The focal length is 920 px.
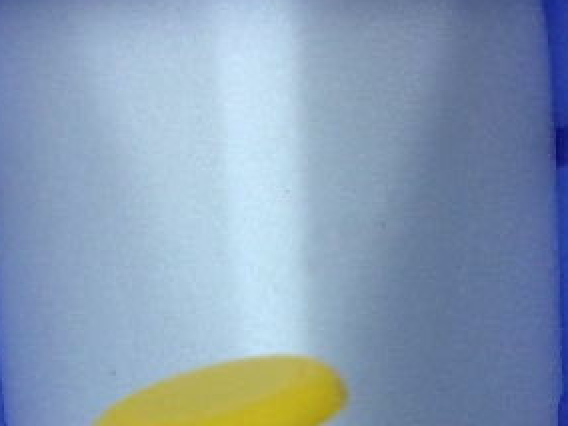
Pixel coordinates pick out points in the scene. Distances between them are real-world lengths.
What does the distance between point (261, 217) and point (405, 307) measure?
0.054m

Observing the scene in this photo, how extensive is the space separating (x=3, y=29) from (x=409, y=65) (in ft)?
0.414

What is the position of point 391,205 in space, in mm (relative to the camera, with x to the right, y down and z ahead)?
(34, -2, 296)

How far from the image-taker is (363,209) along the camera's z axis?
295 millimetres

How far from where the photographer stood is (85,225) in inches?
11.29

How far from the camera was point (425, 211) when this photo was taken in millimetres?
297

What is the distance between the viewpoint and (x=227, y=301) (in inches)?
11.43

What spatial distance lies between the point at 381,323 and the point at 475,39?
9.3 centimetres

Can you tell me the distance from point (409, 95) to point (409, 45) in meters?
0.015

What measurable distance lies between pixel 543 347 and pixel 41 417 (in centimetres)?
16.1

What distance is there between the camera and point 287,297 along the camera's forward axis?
0.958 ft

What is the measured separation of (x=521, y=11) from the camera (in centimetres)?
30.1

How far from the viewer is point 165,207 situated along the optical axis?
0.950ft

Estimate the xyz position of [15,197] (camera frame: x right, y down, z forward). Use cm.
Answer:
(-8.4, -0.5, 28.5)

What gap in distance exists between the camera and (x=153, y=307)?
0.288 metres

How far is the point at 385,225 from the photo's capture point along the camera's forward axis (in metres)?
0.295

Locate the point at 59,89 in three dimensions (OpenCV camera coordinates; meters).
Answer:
(-0.070, -0.038, 0.288)

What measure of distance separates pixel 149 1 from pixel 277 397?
179mm
